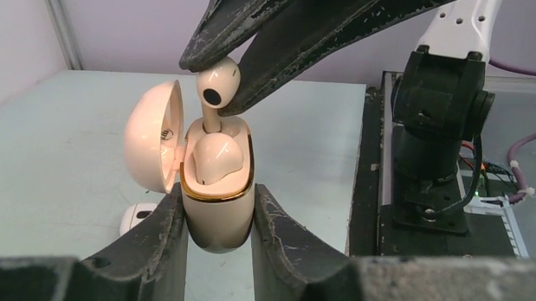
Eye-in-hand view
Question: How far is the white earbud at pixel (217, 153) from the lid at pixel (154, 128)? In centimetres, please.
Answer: 2.0 centimetres

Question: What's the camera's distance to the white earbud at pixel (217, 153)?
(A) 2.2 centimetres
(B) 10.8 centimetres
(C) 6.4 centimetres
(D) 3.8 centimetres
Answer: (B) 10.8 centimetres

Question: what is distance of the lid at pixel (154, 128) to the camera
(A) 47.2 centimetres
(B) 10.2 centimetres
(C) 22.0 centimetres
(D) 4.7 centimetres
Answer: (B) 10.2 centimetres

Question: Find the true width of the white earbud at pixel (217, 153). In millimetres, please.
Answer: 14 millimetres

